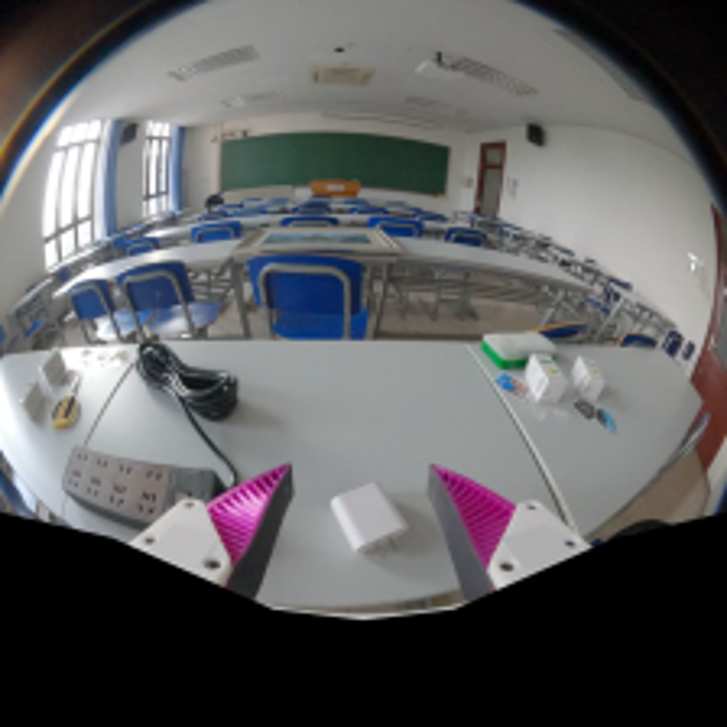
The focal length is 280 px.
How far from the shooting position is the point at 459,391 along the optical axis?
395 millimetres

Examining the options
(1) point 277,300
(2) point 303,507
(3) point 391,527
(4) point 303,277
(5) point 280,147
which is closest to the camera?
(3) point 391,527

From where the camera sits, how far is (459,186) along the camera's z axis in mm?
5998

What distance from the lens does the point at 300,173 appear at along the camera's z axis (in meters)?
5.301

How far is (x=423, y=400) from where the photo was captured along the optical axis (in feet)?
1.222

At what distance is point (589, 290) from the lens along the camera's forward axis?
1.164 metres

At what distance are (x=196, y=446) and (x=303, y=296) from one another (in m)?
0.691

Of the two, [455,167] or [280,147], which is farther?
[455,167]

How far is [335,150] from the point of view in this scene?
5.115 m

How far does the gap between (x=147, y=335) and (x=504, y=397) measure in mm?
1383

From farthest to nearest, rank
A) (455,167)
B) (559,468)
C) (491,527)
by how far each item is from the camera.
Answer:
(455,167) > (559,468) > (491,527)

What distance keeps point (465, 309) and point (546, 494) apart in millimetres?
2422

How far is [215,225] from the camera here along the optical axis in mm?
1588

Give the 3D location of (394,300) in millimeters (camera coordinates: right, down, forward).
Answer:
(273, -560, 2507)

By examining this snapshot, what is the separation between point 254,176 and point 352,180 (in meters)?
2.280

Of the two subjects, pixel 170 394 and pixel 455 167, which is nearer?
pixel 170 394

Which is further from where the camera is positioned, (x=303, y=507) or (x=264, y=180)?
(x=264, y=180)

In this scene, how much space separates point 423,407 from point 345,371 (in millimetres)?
124

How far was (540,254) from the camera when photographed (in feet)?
11.708

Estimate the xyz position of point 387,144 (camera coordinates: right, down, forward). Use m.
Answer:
(0.560, -5.110, 5.172)

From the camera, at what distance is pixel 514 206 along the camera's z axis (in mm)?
4459

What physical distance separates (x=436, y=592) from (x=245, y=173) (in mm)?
7184

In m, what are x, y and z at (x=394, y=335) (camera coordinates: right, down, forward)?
(0.216, -0.189, 2.007)
